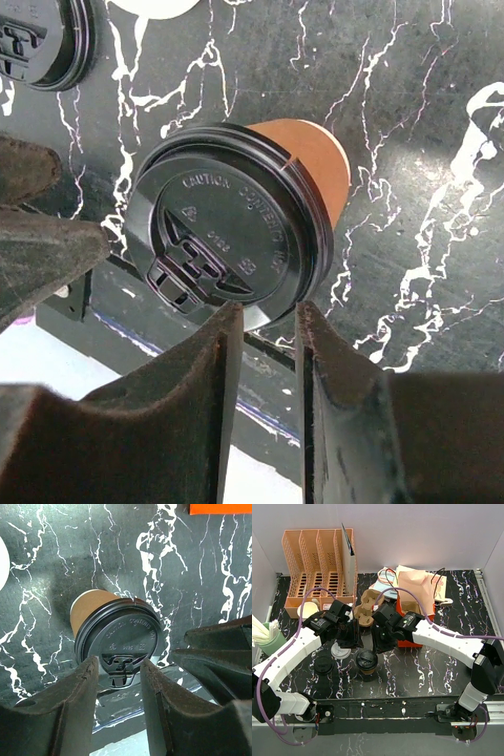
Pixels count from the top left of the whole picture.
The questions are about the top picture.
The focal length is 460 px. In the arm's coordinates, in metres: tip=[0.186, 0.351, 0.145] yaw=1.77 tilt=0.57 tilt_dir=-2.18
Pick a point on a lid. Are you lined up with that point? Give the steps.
Lid: at (227, 226)
Going straight down, the gripper lands at: (299, 270)
Error right in the image: about -0.030 m
Error up in the image: about 0.014 m
Image right, in the arm's axes = (cos(yaw), sin(yaw)) = (cos(1.77), sin(1.77)) = (-0.198, 0.980)
Image up, in the arm's axes = (-sin(yaw), cos(yaw)) = (-0.980, -0.198)
Move = error right * image right + error up * image up = -0.030 * (-0.198, 0.980) + 0.014 * (-0.980, -0.198) = (-0.008, -0.032) m
New position = tip + move = (0.186, 0.351) + (-0.008, -0.032) = (0.178, 0.319) m
Length of the move = sqrt((-0.008)^2 + (-0.032)^2) = 0.033 m
Lined up (within 0.02 m)? 0.033 >= 0.02, so no
